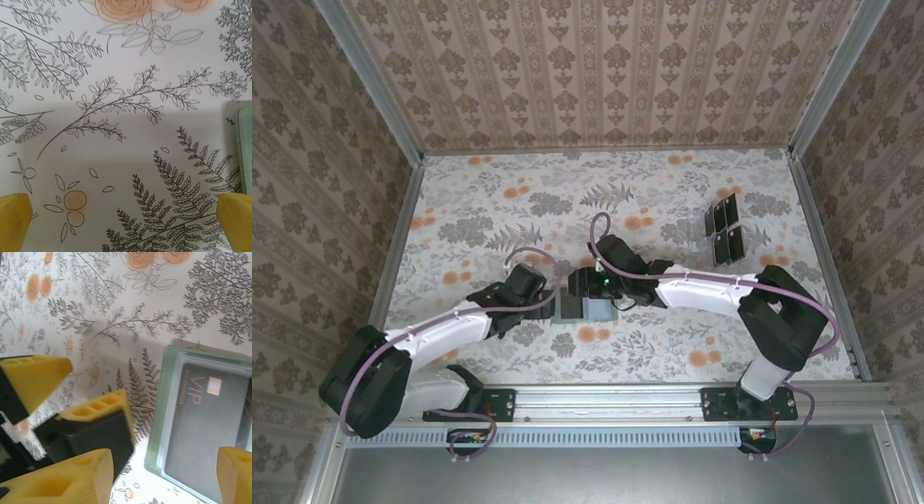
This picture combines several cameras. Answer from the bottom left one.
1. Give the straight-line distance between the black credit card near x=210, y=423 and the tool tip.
2.9 inches
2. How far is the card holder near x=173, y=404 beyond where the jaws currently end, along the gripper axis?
3.6 inches
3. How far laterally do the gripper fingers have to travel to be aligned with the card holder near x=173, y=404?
right: 0.3 inches
